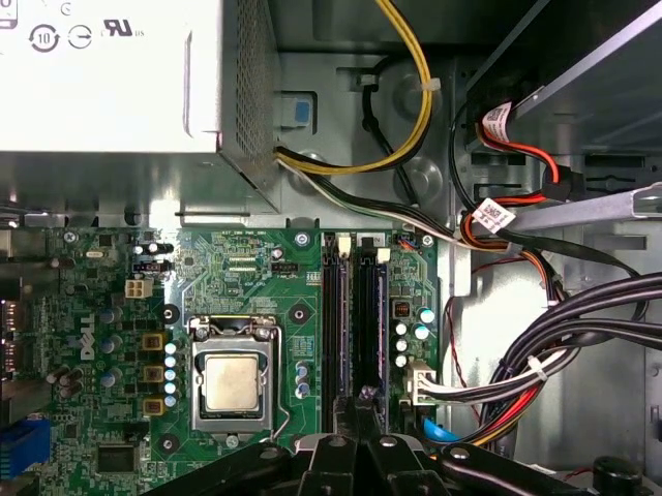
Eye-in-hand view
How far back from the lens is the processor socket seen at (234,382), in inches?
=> 9.1in
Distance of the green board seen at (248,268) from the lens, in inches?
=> 9.3in
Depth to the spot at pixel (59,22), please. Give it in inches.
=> 3.7in
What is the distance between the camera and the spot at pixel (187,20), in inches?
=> 3.7in
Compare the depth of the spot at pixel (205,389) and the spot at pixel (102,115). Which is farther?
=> The spot at pixel (205,389)
